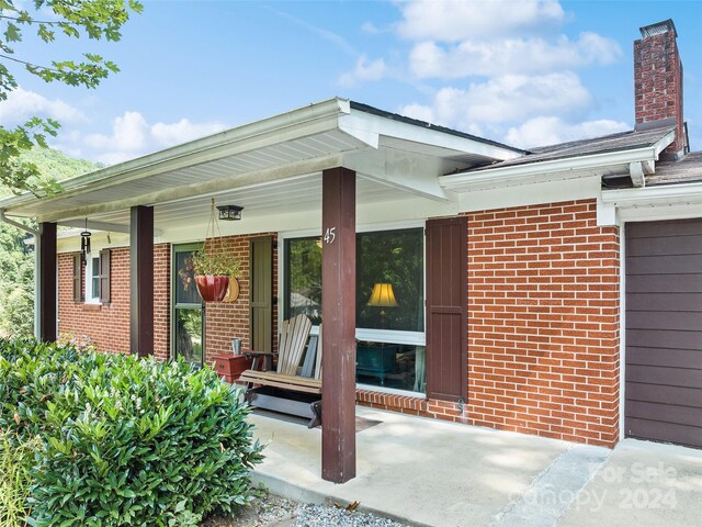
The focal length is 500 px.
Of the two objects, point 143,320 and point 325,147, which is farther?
point 143,320

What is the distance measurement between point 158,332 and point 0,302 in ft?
28.6

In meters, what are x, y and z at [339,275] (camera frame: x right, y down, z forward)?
(-0.08, 0.08, 3.29)

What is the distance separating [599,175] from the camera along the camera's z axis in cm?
396

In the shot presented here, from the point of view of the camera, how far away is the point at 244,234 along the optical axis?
22.6ft

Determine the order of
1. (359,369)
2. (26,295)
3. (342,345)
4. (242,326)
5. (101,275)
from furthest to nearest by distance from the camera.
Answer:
(26,295) → (101,275) → (242,326) → (359,369) → (342,345)

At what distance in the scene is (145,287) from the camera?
16.2ft

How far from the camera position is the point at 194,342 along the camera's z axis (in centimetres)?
766

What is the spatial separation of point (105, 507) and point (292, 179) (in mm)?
2494

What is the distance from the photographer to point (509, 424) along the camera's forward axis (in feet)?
14.8

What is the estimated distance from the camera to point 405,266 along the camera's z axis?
17.3ft

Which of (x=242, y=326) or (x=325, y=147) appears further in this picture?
(x=242, y=326)

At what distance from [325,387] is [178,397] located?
0.95 metres

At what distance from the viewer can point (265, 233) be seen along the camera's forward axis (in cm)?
657

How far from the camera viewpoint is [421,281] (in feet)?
16.9

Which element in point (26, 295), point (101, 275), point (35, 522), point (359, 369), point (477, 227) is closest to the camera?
point (35, 522)

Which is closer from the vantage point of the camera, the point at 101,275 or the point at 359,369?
the point at 359,369

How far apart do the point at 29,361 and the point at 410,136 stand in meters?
3.41

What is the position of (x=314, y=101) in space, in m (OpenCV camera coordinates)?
(-0.19, -0.85, 2.62)

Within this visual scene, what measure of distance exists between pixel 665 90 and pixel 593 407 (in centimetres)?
317

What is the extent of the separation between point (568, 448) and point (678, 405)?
934 mm

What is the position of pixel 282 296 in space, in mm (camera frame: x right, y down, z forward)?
(-881, 430, 6426)

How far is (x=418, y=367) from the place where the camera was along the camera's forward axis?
16.9 feet
